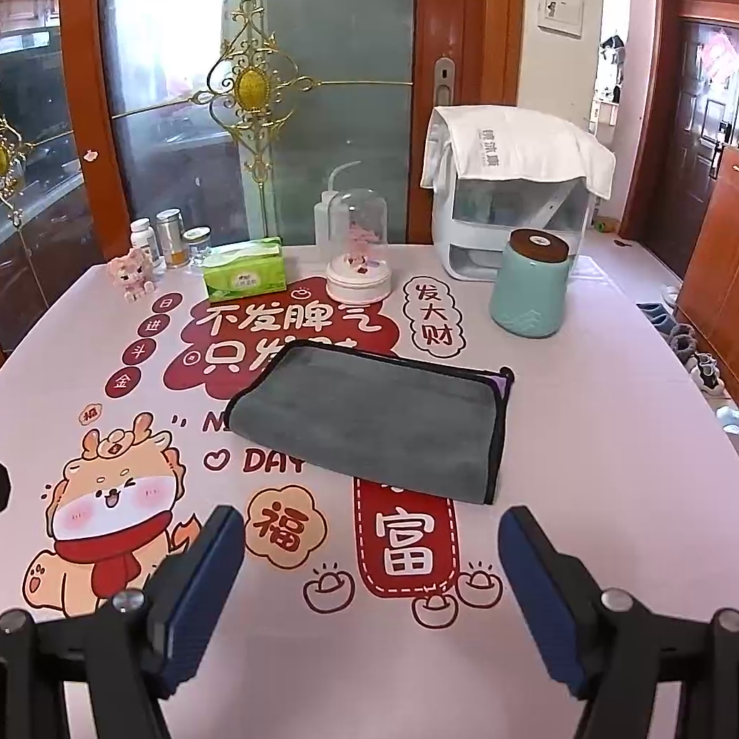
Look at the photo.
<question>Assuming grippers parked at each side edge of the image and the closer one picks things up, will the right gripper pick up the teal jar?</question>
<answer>yes</answer>
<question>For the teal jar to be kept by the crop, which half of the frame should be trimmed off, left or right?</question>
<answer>left</answer>
